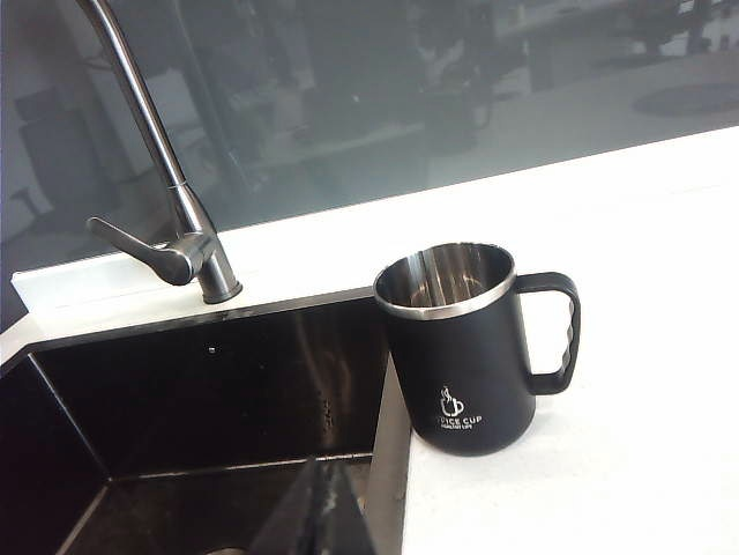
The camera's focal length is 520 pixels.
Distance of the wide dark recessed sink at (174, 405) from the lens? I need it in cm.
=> 61.2 centimeters from the camera.
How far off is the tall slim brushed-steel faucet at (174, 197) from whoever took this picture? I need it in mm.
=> The camera is 575 millimeters from the tall slim brushed-steel faucet at (174, 197).
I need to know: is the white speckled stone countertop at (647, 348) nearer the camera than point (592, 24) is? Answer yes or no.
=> Yes
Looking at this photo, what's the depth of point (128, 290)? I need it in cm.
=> Roughly 72.1 centimeters.
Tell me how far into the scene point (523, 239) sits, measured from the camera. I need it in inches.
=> About 22.3 inches from the camera.
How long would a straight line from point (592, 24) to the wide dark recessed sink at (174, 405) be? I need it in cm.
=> Around 60.9 centimeters, point to point.
